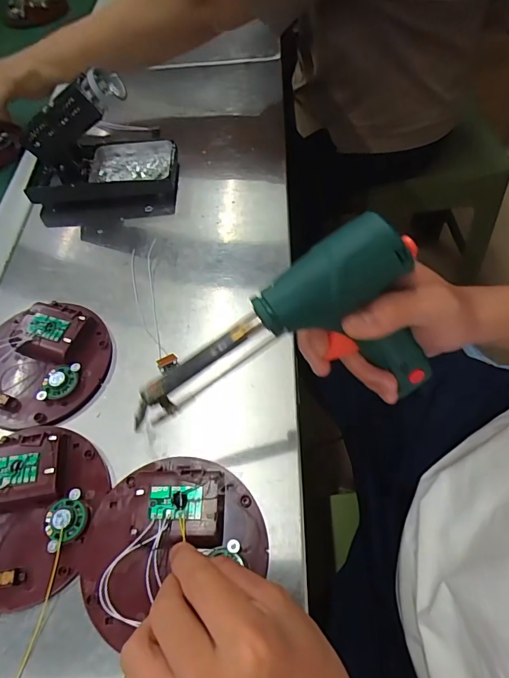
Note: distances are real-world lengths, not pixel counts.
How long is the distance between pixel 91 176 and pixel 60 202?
50 millimetres

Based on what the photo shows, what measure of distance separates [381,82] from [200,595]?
795 millimetres

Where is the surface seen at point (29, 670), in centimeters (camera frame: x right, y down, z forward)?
(-14.1, 20.8, 26.3)

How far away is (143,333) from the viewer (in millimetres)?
388

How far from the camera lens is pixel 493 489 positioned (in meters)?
0.308

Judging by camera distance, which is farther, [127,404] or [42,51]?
[42,51]

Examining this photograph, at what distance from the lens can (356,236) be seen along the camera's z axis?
0.228m

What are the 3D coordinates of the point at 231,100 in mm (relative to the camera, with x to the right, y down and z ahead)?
(-37, -381, 673)

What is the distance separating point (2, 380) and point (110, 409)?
11.0 cm

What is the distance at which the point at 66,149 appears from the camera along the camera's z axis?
48.1 centimetres

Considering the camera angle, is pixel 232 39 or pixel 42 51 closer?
pixel 42 51

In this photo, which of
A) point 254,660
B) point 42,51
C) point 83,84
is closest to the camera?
point 254,660

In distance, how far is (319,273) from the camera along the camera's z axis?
0.231m

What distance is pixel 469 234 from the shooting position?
1.046 m

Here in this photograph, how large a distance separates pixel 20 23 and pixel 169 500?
42.05 inches

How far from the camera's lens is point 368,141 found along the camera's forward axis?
0.803 meters

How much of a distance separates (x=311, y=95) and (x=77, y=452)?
0.767 meters

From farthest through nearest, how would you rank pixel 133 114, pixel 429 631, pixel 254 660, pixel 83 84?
pixel 133 114 > pixel 83 84 > pixel 429 631 > pixel 254 660

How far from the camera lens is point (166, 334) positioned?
38.5 cm

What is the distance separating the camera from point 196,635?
20.4 centimetres

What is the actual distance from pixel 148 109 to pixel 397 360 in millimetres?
583

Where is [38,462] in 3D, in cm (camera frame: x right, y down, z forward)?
(-15.7, 9.0, 30.5)

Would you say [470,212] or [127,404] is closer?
[127,404]
